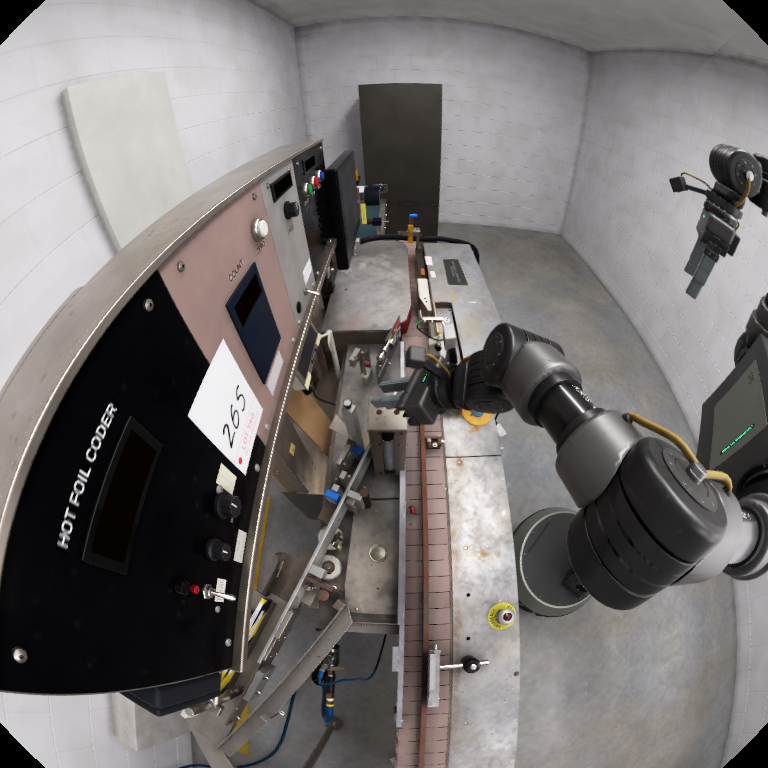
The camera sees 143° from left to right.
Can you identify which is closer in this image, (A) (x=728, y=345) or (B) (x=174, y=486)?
(B) (x=174, y=486)

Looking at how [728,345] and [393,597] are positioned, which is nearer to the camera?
[393,597]

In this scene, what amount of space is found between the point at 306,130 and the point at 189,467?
4.199 meters

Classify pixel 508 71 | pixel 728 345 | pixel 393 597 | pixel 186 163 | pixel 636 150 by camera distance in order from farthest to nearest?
1. pixel 508 71
2. pixel 636 150
3. pixel 728 345
4. pixel 186 163
5. pixel 393 597

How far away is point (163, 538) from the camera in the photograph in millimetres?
170

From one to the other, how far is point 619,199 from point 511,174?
1.482 meters

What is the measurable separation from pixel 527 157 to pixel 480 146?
65.4 centimetres

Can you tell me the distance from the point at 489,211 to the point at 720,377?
3.464 metres

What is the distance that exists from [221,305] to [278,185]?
9.20 inches

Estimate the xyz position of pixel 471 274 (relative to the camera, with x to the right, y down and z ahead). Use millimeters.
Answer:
(355, -444, 1164)

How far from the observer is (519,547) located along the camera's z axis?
3.806 ft

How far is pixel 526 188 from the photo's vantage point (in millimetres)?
3288

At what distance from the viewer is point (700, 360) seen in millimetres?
1543

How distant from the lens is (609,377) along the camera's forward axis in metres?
2.036

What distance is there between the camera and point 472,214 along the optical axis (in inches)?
145.83

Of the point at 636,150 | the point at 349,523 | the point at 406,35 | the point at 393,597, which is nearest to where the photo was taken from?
the point at 393,597

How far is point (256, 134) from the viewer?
173.6 centimetres

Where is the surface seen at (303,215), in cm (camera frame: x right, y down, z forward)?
(-15.1, -31.7, 50.7)

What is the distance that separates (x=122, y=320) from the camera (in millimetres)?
145

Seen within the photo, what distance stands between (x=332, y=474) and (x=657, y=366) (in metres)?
3.028

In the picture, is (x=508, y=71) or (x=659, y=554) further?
(x=508, y=71)

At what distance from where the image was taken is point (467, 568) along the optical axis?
59.3cm

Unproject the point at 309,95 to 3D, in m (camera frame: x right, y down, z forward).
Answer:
(-0.884, -3.425, 2.446)
